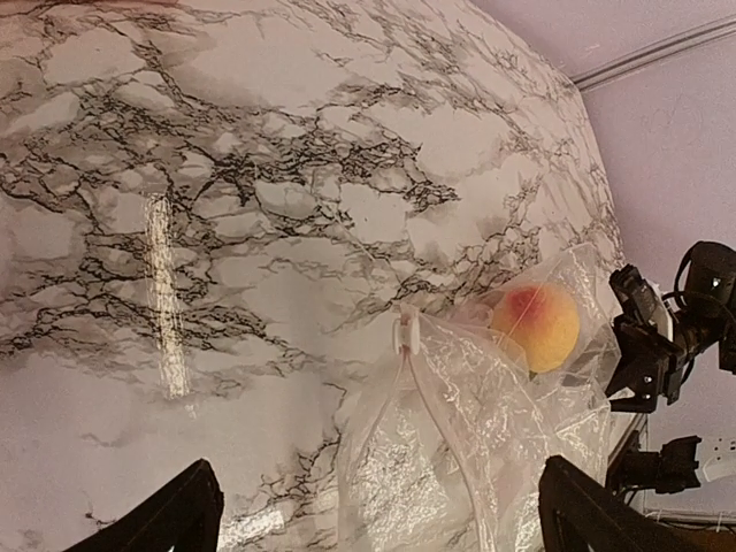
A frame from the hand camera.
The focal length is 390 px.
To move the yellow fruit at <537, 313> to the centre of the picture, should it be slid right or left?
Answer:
left
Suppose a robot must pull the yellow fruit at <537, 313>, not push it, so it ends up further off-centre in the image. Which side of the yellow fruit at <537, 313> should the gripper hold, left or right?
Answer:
right
